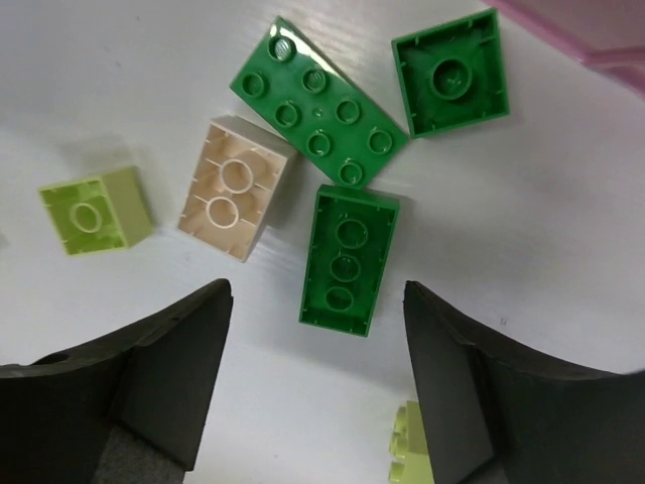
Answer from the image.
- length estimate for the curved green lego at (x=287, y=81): 62 millimetres
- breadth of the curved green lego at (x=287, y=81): 31 millimetres
